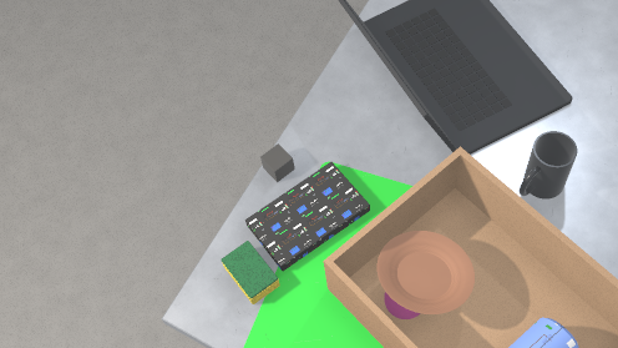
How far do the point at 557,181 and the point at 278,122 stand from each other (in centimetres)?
130.0

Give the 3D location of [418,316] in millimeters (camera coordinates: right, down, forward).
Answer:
(177, 232, 1405)

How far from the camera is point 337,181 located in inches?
59.43

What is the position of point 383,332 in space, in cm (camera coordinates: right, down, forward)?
(11.4, 24.4, 132.3)

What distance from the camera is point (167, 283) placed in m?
2.395

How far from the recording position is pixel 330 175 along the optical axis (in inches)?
59.71

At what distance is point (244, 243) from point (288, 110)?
1232 millimetres

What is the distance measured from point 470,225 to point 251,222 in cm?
37.6

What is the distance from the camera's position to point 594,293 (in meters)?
1.352

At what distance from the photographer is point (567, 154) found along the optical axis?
1452mm

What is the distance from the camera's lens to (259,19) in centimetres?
282.6

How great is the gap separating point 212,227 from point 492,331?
1231 mm

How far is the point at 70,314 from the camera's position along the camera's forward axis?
2.370m

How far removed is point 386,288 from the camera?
4.391 feet
